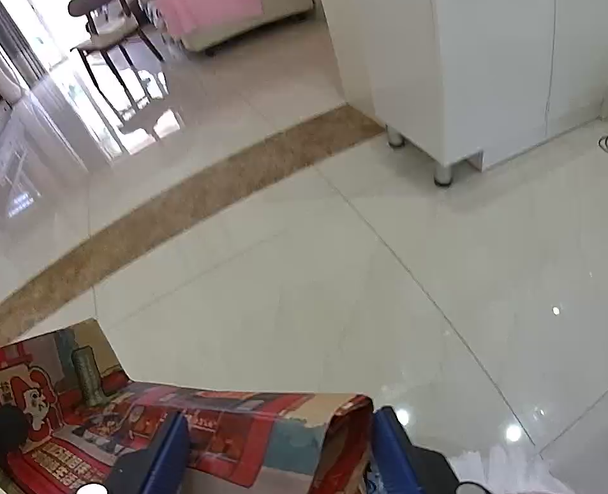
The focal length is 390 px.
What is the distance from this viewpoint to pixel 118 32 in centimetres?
221.7

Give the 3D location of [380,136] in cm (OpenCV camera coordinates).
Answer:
(25.3, -37.2, 125.2)

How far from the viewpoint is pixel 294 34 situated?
214.6 centimetres

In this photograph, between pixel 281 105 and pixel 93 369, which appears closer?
pixel 93 369

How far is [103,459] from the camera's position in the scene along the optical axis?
0.413ft

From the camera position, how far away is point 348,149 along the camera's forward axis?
4.055 feet

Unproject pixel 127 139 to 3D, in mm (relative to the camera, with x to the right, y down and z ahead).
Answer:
(-838, -555, 1732)

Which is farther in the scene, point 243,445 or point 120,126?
point 120,126

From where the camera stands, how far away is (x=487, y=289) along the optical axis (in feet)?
2.673

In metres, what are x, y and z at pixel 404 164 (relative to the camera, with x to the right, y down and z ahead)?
(0.298, -0.251, 1.134)

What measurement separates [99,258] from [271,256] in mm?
622

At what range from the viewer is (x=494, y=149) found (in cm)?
100.4

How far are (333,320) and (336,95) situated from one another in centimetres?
101.5

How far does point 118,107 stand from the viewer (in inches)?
82.10

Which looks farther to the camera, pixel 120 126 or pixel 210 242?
pixel 120 126

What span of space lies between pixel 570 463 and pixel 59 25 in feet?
20.068

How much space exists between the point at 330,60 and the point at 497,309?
145.0 centimetres

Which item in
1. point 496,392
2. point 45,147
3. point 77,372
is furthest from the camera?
point 45,147

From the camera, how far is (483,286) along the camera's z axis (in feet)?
2.695

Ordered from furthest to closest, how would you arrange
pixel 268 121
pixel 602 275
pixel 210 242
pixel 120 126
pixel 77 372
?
1. pixel 120 126
2. pixel 268 121
3. pixel 210 242
4. pixel 602 275
5. pixel 77 372

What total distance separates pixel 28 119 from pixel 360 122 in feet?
10.591

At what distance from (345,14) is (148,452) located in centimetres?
122.3

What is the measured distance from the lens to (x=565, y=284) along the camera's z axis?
30.56 inches
